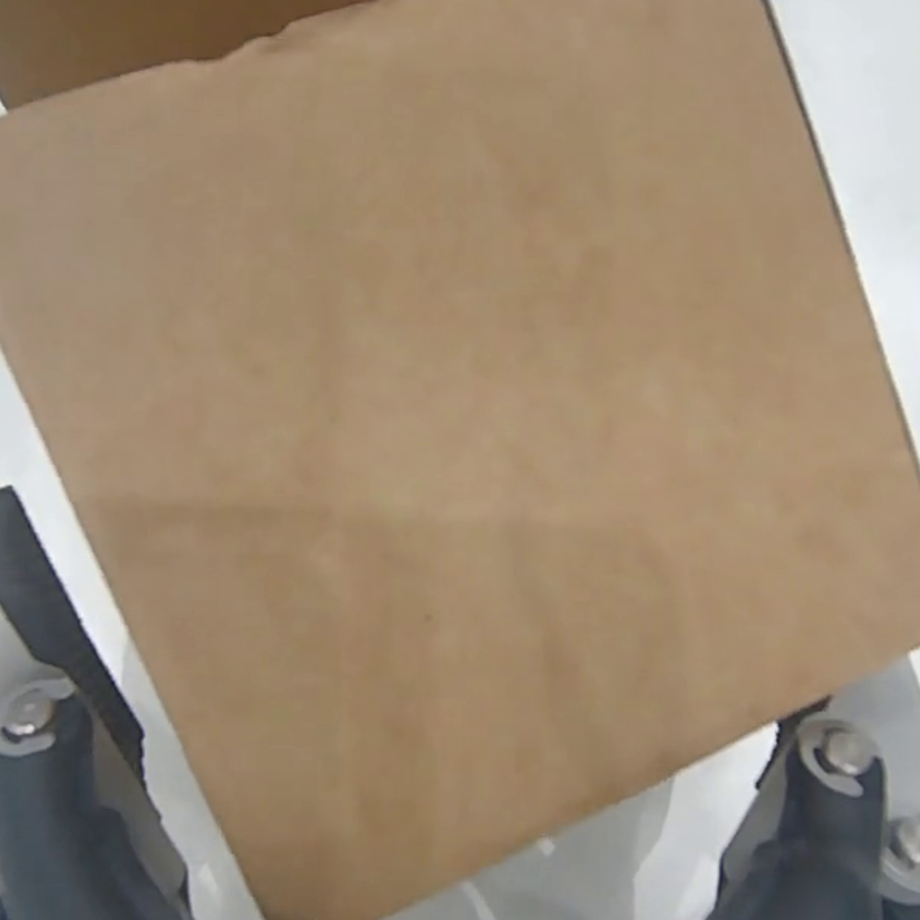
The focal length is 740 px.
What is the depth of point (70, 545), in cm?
15.7
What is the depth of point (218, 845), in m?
0.136
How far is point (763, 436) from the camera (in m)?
0.079
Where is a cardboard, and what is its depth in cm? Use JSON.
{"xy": [446, 357], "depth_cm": 7.3}
